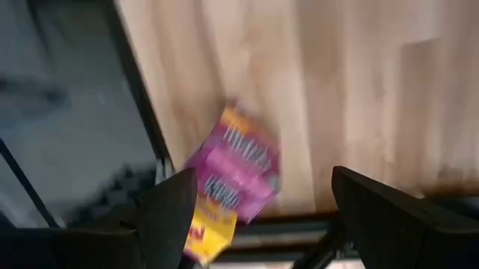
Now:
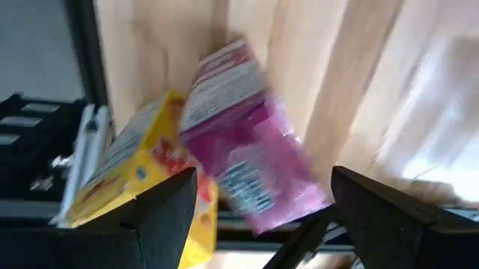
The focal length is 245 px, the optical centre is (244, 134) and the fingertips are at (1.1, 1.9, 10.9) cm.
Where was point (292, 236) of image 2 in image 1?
[314, 247]
